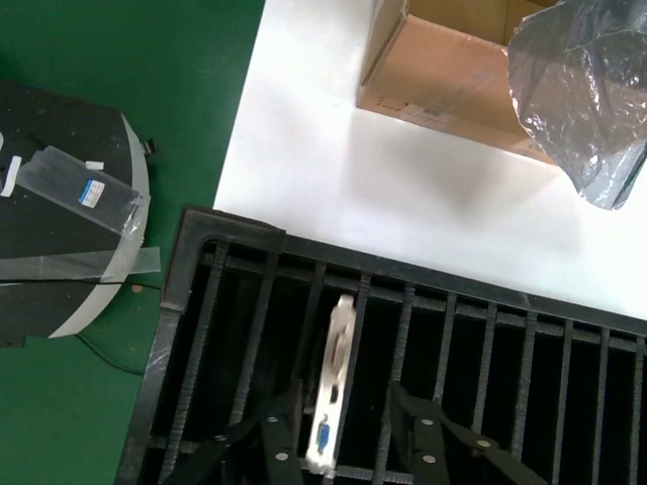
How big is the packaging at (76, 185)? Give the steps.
Physical span ≈ 24.4 cm
Edge pixels: (29, 162), (141, 218)
Apparent span = √((141 − 29)² + (218 − 162)²) = 125 px
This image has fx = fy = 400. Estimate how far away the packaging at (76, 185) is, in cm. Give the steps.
Distance = focal length × physical span ÷ apparent span = 400 × 24.4 ÷ 125 = 78.1 cm
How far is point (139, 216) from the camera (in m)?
0.845
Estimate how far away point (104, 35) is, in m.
1.121
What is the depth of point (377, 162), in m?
0.480
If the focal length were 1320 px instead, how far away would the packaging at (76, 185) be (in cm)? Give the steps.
Distance = focal length × physical span ÷ apparent span = 1320 × 24.4 ÷ 125 = 257.7 cm
